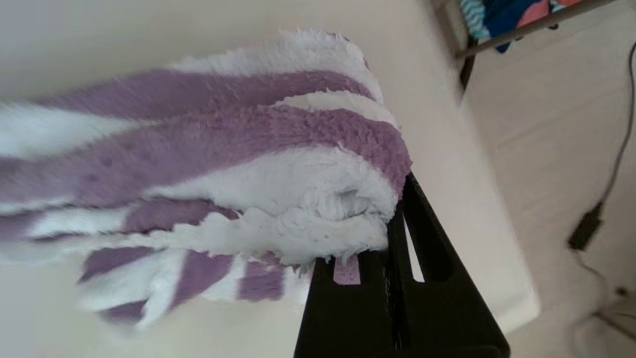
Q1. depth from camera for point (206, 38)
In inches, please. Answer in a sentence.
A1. From where the picture was taken, point (206, 38) is about 8.4 in away.

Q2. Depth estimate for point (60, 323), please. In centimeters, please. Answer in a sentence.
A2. From the viewpoint of this photo, point (60, 323) is 23.6 cm away.

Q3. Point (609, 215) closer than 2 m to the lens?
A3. yes

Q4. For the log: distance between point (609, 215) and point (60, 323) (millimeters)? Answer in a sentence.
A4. In the real scene, point (609, 215) and point (60, 323) are separated by 1402 mm, point to point.

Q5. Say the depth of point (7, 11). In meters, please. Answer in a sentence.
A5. Looking through the camera, point (7, 11) is about 0.208 m away.

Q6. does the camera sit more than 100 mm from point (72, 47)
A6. yes

